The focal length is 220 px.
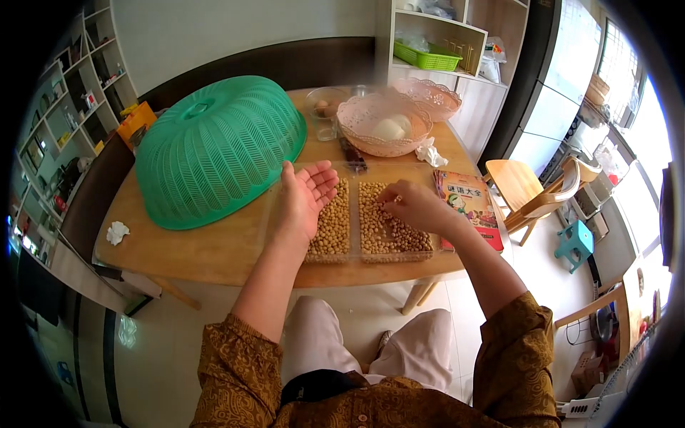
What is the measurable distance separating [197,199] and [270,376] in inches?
14.68

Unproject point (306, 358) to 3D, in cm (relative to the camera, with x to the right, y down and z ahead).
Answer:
(-9.1, 35.6, 46.1)

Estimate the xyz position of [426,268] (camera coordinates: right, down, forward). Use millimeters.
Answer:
(153, 95, 374)

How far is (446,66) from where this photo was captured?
0.83 metres

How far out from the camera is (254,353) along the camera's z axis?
0.23 m

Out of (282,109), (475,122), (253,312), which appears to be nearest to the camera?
(253,312)

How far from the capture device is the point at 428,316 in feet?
1.91

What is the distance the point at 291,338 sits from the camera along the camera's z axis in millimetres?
513

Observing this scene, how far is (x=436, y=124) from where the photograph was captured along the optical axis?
63.5 cm

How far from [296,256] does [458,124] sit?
1.30m

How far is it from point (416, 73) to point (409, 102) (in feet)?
1.85

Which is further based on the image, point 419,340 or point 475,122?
point 475,122

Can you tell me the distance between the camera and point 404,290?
3.294 feet

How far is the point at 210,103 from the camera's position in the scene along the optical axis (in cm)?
47.1

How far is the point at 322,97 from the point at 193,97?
440mm

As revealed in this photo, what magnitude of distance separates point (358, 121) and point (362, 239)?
0.38 m

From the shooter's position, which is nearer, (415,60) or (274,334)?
(274,334)

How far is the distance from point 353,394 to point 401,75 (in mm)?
1212

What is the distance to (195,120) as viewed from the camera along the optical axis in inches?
15.78

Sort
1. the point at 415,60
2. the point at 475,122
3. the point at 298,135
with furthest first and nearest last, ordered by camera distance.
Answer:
the point at 475,122 > the point at 415,60 > the point at 298,135

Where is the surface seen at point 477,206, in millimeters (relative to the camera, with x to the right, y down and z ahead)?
(304, -24, 428)

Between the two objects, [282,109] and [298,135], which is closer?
[282,109]

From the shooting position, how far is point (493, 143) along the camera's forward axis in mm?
1204
